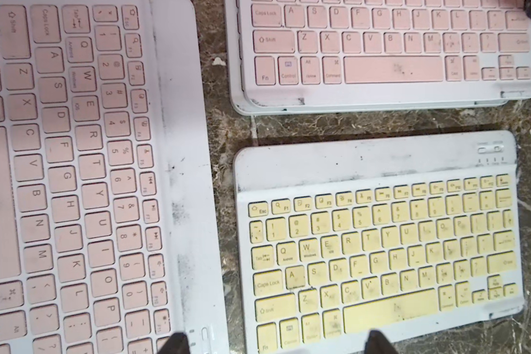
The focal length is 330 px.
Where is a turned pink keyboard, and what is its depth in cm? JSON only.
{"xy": [351, 4], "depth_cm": 24.0}
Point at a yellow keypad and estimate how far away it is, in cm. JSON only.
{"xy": [383, 254], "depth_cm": 25.7}
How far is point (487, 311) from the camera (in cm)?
28.0
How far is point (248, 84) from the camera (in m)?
0.219
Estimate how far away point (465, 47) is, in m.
0.264
